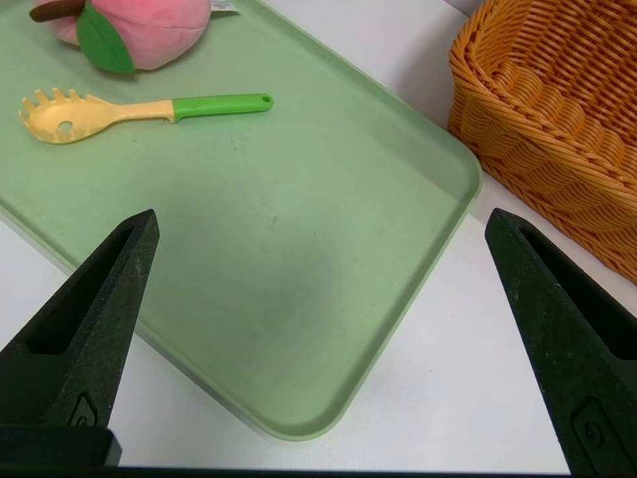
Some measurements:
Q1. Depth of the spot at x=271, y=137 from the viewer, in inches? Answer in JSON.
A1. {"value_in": 13.0}

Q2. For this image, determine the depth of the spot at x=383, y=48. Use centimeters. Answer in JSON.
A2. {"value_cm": 40.3}

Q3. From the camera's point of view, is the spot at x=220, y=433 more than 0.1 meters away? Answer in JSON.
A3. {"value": true}

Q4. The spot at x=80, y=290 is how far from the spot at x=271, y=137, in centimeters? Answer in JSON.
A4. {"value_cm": 26.2}

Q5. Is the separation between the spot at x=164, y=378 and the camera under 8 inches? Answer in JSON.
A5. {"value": false}

